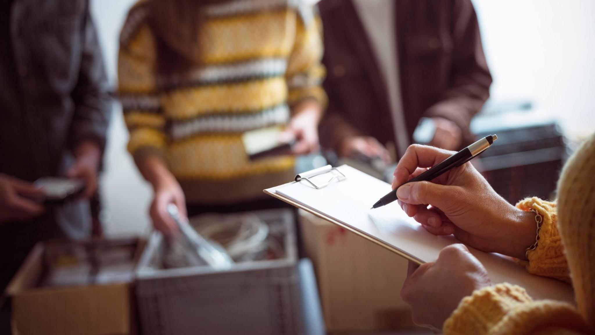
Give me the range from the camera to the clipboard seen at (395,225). Around 49.6 cm
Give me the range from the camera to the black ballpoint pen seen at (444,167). Around 49.5 cm
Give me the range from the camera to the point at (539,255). Around 48.6 cm
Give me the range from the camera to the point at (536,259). Around 48.7 cm
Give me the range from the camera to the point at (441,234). Around 51.0 cm
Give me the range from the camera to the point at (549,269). Around 48.4 cm
